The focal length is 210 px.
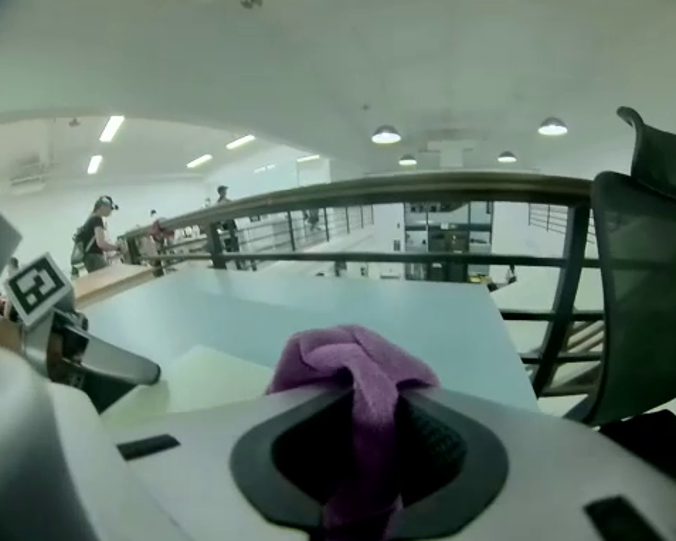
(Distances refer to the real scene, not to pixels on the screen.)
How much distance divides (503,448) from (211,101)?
3485 millimetres

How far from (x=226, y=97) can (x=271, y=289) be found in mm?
3112

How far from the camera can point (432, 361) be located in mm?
245

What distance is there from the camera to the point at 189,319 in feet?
1.481

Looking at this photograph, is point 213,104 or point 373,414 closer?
point 373,414

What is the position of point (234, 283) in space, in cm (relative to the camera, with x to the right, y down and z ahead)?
(-32.6, 4.2, 65.6)

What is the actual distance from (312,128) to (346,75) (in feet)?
3.799

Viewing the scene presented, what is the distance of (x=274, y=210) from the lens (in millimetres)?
755

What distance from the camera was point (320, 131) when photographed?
3.816m

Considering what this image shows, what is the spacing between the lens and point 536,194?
0.382 meters

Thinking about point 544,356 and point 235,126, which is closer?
point 544,356

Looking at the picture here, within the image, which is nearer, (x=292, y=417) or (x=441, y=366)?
(x=292, y=417)

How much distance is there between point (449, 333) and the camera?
0.958 feet

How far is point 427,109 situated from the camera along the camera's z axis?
12.516 feet

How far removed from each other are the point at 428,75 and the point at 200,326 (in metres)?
4.759

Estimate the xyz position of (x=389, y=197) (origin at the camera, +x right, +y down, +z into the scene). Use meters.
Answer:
(0.136, -0.202, 0.557)

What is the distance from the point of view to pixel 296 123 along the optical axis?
11.053 ft
